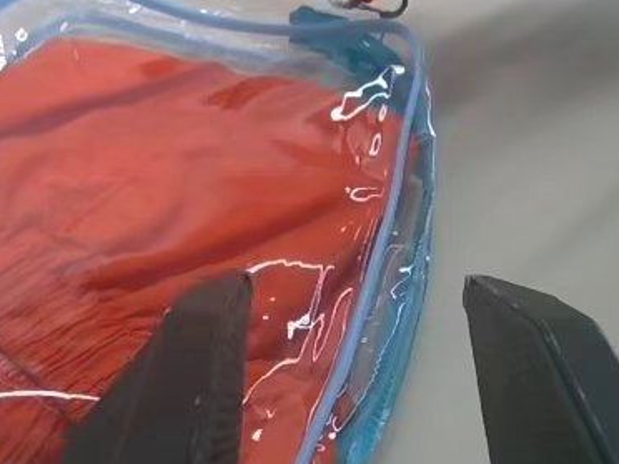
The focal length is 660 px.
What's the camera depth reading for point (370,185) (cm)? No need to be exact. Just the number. 22
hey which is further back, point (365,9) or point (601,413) point (365,9)
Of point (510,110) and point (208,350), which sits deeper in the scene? point (510,110)
